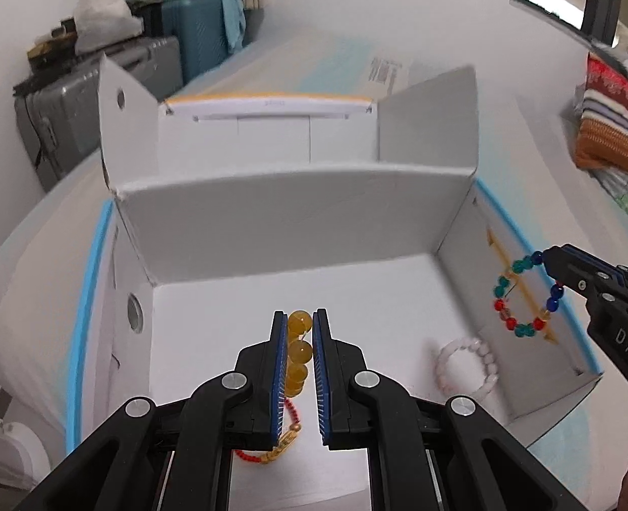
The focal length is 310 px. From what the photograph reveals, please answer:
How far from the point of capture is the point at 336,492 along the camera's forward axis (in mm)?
188

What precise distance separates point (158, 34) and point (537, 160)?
1.15m

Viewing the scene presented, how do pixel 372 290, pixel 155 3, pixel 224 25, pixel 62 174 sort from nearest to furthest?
1. pixel 372 290
2. pixel 62 174
3. pixel 155 3
4. pixel 224 25

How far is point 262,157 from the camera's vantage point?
1.438ft

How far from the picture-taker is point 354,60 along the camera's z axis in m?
0.88

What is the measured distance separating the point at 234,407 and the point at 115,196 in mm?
200

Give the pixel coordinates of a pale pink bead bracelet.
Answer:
[467,366]

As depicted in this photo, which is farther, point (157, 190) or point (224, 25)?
point (224, 25)

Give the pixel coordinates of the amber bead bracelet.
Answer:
[298, 351]

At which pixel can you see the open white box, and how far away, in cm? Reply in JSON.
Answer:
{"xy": [301, 210], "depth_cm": 26.2}

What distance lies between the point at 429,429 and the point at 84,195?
17.57 inches

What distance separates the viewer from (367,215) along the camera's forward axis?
28.7cm

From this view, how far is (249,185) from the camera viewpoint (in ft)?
0.76

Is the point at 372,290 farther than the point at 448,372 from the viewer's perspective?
Yes

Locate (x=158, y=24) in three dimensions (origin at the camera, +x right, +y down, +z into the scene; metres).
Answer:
(-0.454, -0.685, 0.642)

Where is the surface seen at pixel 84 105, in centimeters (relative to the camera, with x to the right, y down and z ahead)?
(-47.1, -31.0, 45.5)

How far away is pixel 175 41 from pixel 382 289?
2.771ft

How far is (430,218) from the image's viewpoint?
12.24 inches

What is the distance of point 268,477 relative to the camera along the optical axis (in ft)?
0.63

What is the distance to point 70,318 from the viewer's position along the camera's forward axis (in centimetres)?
23.6
